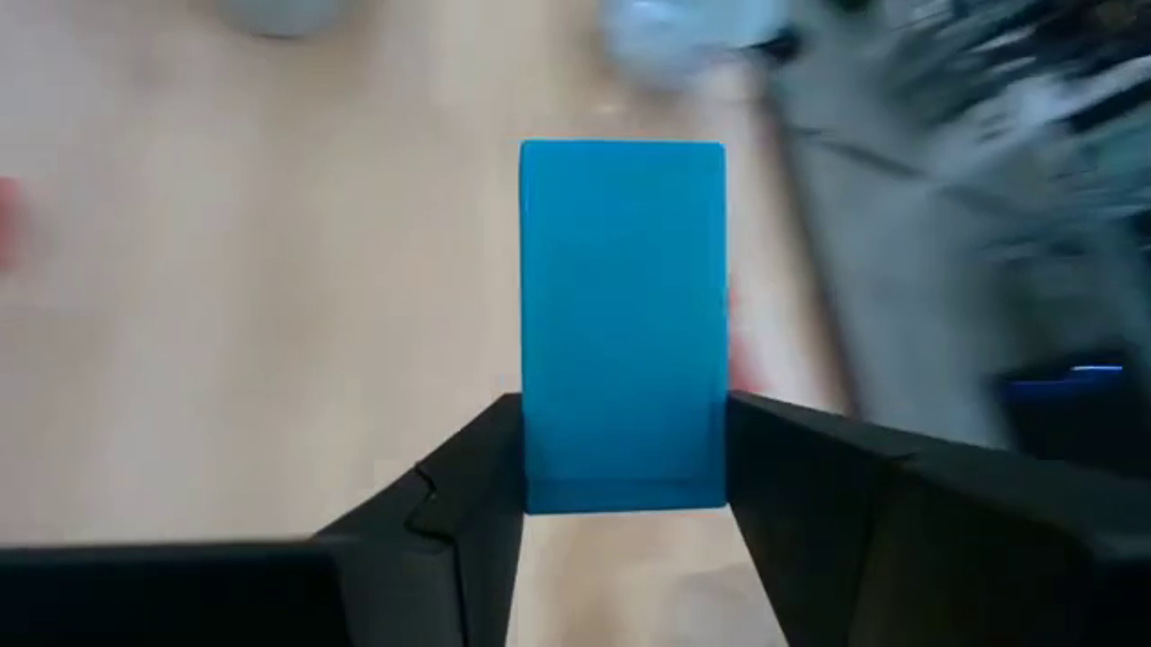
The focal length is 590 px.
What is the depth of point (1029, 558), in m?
0.041
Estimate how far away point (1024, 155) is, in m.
3.125
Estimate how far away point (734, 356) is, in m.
0.430
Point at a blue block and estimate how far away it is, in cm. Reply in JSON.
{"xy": [621, 198], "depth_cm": 9.8}
